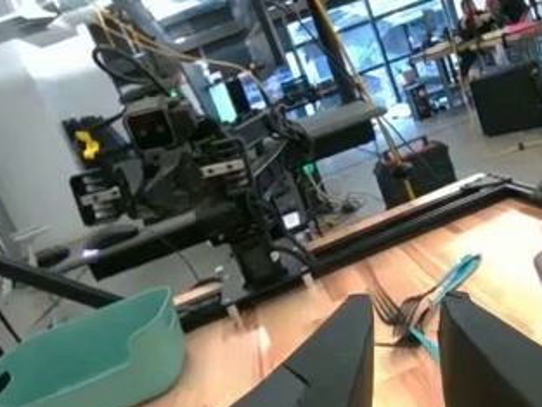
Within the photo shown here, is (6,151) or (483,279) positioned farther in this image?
(6,151)

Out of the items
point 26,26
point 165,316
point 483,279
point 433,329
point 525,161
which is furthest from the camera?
point 26,26

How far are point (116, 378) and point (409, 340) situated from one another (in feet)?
0.983

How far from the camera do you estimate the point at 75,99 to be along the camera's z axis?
17.167 feet

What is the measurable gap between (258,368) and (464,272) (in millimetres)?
243

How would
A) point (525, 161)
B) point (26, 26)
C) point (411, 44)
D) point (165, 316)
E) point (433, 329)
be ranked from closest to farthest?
point (433, 329), point (165, 316), point (525, 161), point (26, 26), point (411, 44)

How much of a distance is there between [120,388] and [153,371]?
0.035 metres

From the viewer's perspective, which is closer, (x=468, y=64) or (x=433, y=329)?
(x=433, y=329)

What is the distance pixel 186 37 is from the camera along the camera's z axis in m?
5.252

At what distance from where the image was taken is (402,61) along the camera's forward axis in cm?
527.0

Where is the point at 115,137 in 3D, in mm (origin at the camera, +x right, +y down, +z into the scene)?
(-168, -72, 657)

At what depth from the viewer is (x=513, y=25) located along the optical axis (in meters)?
4.770

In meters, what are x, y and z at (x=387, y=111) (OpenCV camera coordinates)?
(0.255, -0.200, 1.206)

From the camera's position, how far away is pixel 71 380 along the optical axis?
2.387 feet

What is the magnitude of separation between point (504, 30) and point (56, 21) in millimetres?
3823

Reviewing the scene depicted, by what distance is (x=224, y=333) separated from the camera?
709mm

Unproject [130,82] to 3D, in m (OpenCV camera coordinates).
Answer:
(-0.160, -0.141, 0.693)

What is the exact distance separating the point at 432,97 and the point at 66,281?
5.029 metres

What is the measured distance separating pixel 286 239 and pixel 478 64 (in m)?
4.809

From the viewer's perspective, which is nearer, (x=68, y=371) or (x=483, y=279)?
(x=483, y=279)

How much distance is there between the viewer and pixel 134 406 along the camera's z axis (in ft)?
2.010

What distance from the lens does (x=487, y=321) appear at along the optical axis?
0.282 feet

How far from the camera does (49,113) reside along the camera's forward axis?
5194 millimetres
